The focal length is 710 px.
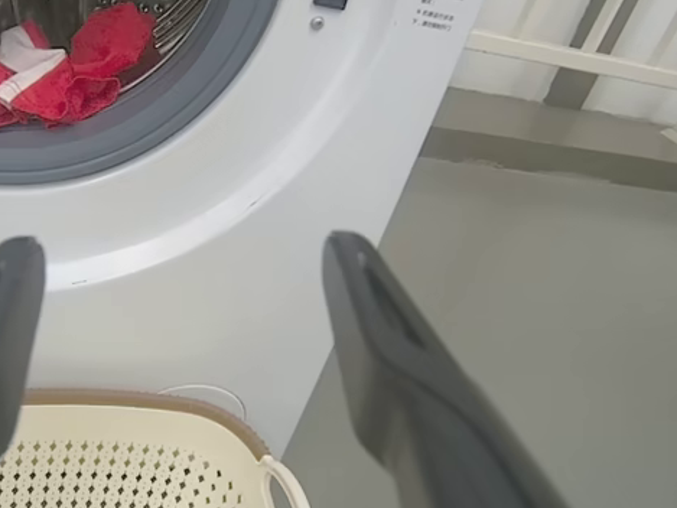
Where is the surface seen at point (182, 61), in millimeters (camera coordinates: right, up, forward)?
(-101, 126, 450)

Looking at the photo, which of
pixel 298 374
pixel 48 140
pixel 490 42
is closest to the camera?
pixel 48 140

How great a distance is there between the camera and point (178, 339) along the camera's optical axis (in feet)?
1.833

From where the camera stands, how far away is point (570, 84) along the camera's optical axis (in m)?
1.732

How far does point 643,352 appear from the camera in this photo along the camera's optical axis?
1127mm

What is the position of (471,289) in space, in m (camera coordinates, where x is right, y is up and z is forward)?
(0.186, -0.048, 1.114)

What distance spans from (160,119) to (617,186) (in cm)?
135.6

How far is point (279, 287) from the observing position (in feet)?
1.838

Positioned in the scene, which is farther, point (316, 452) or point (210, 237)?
point (316, 452)

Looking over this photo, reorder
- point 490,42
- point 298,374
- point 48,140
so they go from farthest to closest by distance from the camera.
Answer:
point 490,42 > point 298,374 > point 48,140

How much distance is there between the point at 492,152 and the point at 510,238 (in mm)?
305

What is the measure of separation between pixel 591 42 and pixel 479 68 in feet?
0.776

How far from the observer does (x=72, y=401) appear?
535 millimetres

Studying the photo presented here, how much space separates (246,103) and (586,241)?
1017 millimetres

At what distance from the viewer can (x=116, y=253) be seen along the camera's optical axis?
50.1 cm

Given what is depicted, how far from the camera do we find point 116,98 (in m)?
0.480

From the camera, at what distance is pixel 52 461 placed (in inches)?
21.83

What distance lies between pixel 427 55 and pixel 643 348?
31.49 inches

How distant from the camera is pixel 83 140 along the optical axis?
44.1cm

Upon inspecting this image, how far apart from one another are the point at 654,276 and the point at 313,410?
0.764m

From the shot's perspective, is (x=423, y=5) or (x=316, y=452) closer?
(x=423, y=5)

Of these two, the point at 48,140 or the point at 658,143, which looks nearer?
the point at 48,140

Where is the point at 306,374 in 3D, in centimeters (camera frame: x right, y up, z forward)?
(-3.0, -10.2, 63.4)
